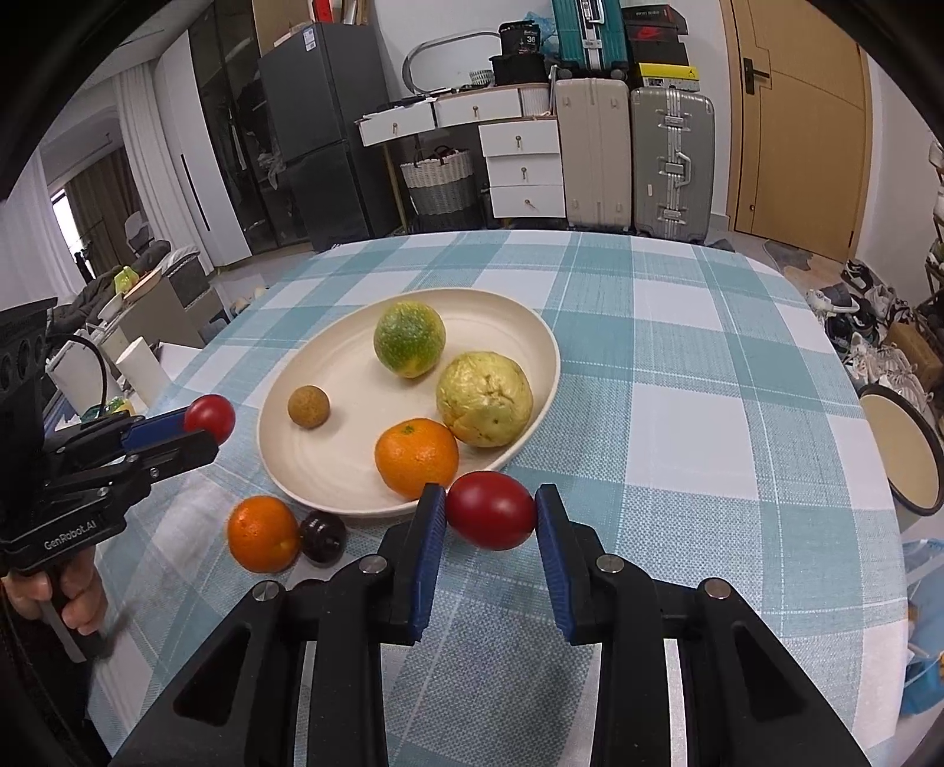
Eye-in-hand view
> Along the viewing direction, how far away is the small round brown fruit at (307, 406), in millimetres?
208 millimetres
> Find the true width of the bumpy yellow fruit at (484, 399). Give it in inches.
1.8 inches
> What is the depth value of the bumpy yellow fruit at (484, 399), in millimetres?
161 millimetres
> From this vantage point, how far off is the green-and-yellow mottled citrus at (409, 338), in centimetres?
21.0 centimetres
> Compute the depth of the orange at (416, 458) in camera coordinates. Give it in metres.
0.156 metres
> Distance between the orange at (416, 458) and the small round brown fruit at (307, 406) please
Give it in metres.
0.100 metres
